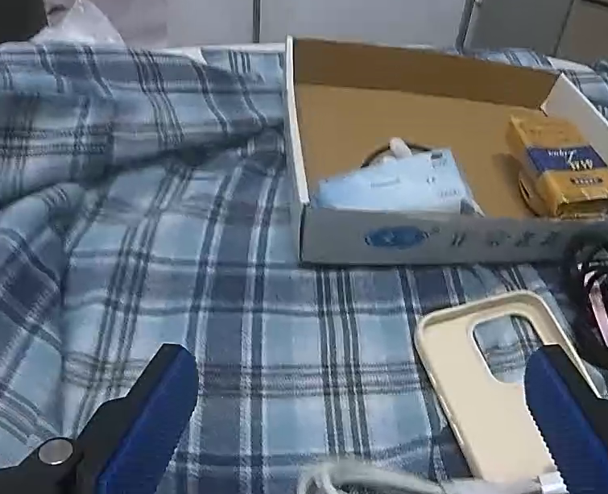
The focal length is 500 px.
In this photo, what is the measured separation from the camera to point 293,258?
0.852 ft

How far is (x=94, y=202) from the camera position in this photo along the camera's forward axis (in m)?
0.263

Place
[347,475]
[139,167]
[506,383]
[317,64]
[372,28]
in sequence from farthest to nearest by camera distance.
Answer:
[372,28] > [317,64] > [139,167] > [506,383] > [347,475]

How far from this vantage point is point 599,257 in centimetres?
24.9

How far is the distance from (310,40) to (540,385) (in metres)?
0.310

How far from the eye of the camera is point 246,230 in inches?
10.67

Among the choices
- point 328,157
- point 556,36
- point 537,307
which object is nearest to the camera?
point 537,307

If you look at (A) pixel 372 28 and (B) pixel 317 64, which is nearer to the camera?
(B) pixel 317 64

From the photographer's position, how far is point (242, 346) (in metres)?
0.218

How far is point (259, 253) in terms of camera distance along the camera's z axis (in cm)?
26.1

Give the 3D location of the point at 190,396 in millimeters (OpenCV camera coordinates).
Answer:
(-28, 36, 113)

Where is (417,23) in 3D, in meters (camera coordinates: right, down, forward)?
(0.339, -0.686, 1.384)

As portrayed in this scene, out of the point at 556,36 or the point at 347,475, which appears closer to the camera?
the point at 347,475

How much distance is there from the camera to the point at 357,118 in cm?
34.5

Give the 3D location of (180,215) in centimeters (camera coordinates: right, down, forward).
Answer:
(-6.8, -1.7, 26.6)

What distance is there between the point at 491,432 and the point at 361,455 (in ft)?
0.188

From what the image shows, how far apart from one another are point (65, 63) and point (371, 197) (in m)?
0.196

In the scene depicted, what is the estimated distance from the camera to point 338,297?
0.244 metres

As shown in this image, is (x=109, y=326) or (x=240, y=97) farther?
(x=240, y=97)

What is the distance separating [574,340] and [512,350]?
38mm

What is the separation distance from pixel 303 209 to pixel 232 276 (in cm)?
5.4

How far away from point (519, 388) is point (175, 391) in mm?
167

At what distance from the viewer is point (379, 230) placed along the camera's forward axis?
234mm
